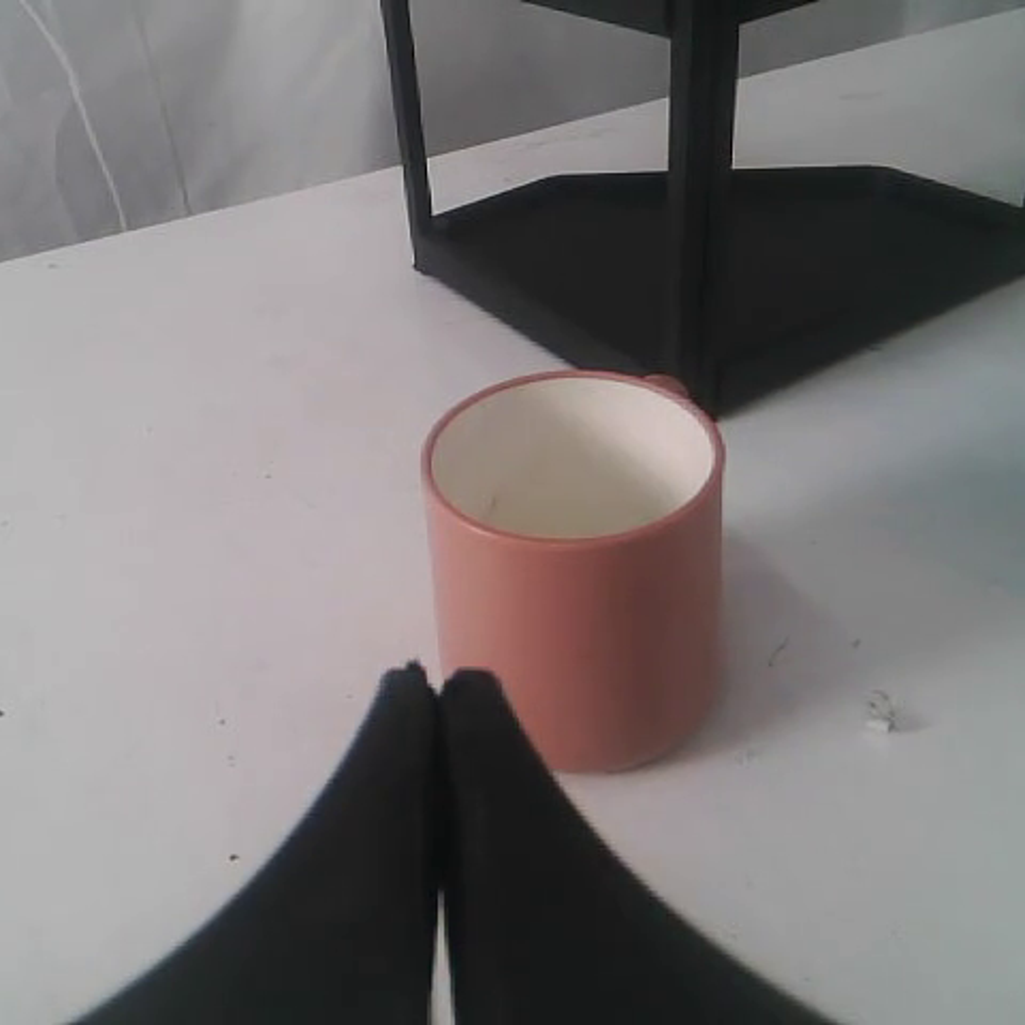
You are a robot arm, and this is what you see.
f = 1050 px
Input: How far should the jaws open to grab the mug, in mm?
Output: 77 millimeters
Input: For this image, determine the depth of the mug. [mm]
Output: 250 millimeters
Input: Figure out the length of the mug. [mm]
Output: 113 millimeters
